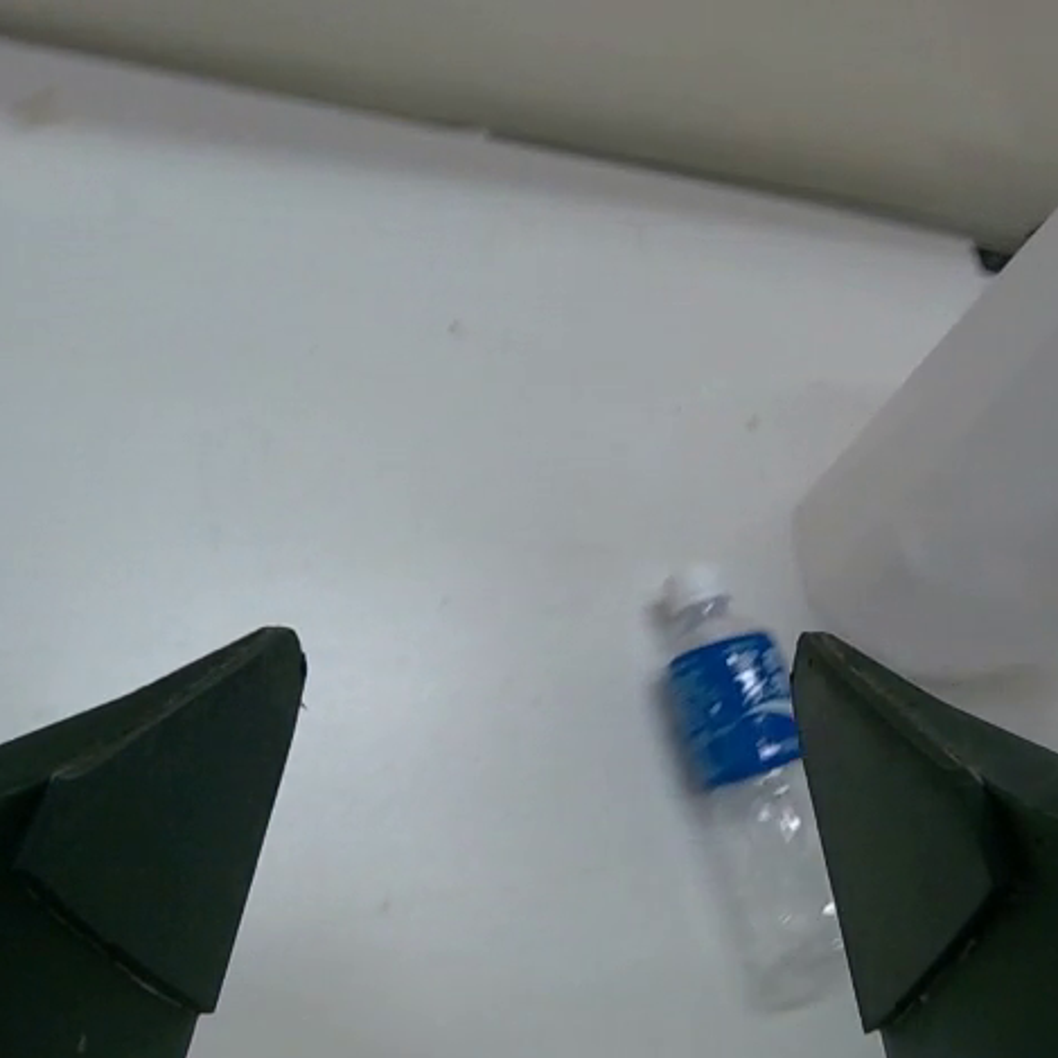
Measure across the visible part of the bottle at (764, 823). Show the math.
Actual size ≈ 22.8 cm
Edge pixels: (700, 567), (809, 1003)
Size in pixels = sqrt((809 - 700)^2 + (1003 - 567)^2) = 449 px
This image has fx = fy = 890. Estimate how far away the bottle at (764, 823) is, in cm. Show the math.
Depth = focal length * actual size / size in pixels = 890 * 22.8 / 449 = 45.2 cm
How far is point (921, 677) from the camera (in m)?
0.55
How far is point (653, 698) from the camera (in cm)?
48.3
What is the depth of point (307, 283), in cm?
51.2
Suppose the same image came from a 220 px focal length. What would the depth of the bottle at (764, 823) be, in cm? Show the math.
Depth = focal length * actual size / size in pixels = 220 * 22.8 / 449 = 11.2 cm
